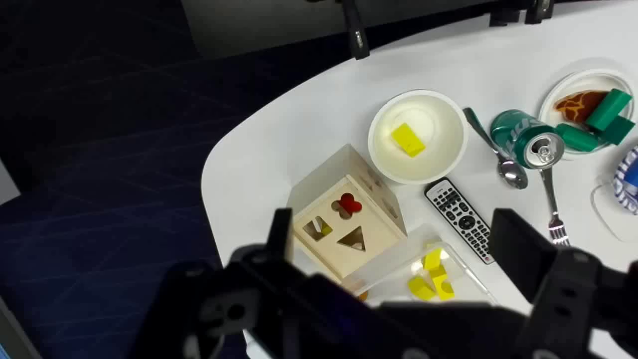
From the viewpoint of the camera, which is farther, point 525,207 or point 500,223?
point 525,207

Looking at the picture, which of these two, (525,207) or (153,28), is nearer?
(525,207)

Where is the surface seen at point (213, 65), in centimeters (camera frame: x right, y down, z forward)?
(-40.1, -42.9, 135.8)

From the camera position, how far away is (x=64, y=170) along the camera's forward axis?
5.100 feet

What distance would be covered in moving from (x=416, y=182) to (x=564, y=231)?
0.33 metres

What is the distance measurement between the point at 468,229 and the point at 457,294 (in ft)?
0.57

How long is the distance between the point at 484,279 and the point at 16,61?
1.74m

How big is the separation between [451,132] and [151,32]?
1.19 m

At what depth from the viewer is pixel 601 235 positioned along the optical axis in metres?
0.69

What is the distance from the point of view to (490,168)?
65.5cm

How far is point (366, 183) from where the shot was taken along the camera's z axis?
54.2 centimetres

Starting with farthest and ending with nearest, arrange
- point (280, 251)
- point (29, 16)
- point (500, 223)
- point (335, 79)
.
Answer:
1. point (29, 16)
2. point (335, 79)
3. point (500, 223)
4. point (280, 251)

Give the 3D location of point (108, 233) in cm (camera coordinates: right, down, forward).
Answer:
(-97.3, 23.8, 167.4)

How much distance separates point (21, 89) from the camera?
4.670 ft

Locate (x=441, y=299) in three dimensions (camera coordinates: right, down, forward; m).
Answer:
(0.242, 0.239, 0.735)

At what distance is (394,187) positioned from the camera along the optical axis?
0.68m

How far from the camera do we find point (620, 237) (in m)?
0.69

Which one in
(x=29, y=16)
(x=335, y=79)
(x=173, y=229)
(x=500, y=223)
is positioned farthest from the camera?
(x=173, y=229)

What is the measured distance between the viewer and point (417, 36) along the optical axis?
566 mm

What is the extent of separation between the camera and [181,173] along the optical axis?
60.41 inches

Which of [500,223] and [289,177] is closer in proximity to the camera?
[500,223]

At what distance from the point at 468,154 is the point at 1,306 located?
233.8 cm

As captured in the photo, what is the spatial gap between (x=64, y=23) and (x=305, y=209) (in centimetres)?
135.3
